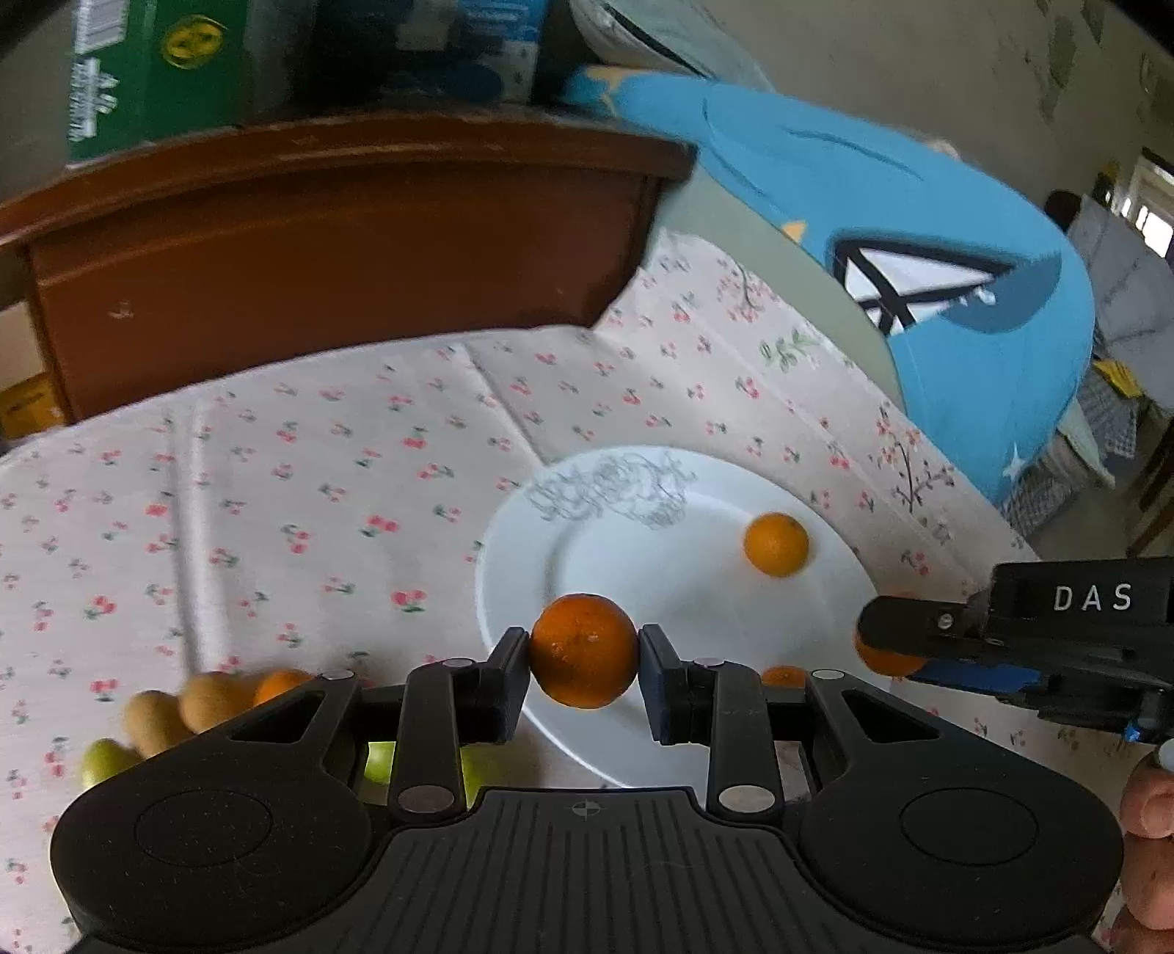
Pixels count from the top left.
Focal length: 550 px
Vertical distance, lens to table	21.3 cm
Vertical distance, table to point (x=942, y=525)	6.1 cm
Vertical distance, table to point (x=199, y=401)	0.0 cm
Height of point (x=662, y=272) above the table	6.5 cm
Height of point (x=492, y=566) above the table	1.5 cm
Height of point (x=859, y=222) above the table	17.3 cm
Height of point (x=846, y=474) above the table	3.9 cm
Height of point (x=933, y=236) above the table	19.0 cm
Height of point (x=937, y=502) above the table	7.0 cm
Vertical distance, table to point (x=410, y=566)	0.0 cm
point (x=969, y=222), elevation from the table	20.9 cm
